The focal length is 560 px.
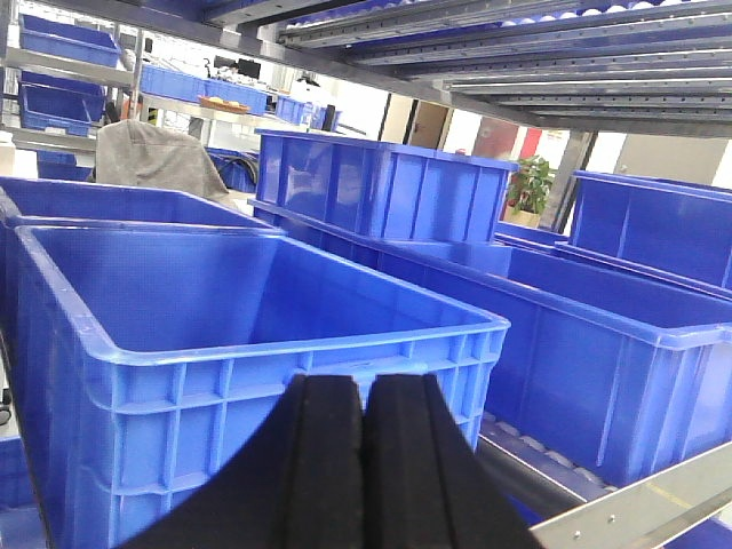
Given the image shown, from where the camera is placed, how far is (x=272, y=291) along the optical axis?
2.359 feet

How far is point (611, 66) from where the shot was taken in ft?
3.115

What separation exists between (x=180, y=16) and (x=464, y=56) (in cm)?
51.2

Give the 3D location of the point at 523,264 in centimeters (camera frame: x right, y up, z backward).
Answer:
(30.5, -2.7, -103.0)

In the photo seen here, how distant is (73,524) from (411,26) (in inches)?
30.96

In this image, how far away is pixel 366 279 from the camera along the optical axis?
576mm

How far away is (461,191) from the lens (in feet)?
3.323

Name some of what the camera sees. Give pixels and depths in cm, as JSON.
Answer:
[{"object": "blue bin", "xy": [228, 332], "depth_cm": 72.4}]

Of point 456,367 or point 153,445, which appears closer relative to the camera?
point 153,445

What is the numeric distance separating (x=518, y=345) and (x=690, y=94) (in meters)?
0.740

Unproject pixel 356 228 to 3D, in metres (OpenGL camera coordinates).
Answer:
(0.001, 0.036, -0.940)

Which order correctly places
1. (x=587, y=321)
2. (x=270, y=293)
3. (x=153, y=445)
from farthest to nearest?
(x=270, y=293) → (x=587, y=321) → (x=153, y=445)

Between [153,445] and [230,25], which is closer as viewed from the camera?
[153,445]

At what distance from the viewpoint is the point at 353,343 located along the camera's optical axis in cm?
35.6

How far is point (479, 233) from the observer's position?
106.3 centimetres

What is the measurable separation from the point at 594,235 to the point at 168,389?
99.8 cm

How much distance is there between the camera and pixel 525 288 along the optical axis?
635 millimetres

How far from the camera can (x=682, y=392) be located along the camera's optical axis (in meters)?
0.593
